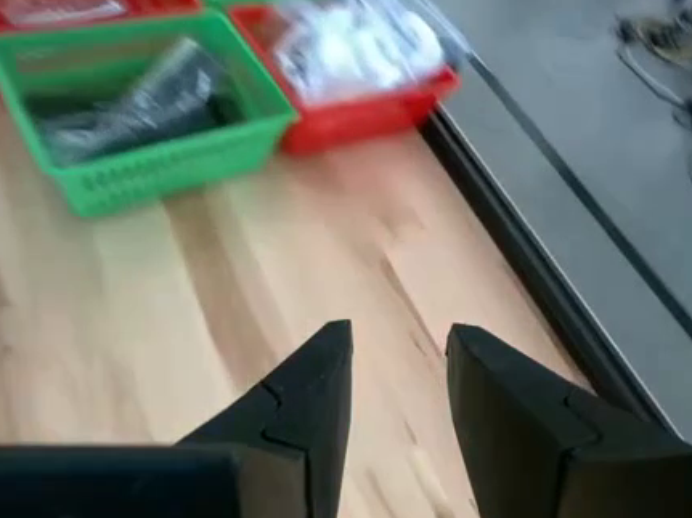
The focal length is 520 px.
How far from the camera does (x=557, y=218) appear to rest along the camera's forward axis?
1.835 metres

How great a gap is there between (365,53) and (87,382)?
27.6cm

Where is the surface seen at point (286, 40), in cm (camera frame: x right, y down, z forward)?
(-4.2, -15.3, 36.2)

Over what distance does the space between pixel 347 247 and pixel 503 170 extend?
1680 mm

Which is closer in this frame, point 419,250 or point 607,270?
point 419,250

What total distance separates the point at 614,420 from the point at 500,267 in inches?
13.35

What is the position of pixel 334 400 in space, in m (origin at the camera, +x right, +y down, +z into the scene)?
(-0.002, 0.021, 0.076)

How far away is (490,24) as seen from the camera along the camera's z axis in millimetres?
2549

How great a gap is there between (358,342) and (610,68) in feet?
9.553

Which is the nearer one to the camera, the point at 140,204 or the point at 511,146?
the point at 140,204

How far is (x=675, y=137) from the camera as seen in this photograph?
2.452 meters

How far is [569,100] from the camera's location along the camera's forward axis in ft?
7.718

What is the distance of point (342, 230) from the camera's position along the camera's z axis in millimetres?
366

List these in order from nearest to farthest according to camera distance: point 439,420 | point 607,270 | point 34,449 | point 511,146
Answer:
point 34,449 < point 439,420 < point 607,270 < point 511,146

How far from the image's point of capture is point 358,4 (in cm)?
38.8

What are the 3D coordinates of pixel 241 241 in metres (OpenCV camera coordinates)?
(-0.067, -0.011, 0.336)

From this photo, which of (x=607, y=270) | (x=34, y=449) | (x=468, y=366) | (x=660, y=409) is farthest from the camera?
(x=607, y=270)

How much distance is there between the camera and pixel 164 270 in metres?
0.308

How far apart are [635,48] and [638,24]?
30.6cm

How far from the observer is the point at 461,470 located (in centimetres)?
29.5

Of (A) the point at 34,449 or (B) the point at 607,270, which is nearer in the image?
(A) the point at 34,449

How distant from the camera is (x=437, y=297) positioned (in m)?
0.359

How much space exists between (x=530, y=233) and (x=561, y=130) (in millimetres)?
2010
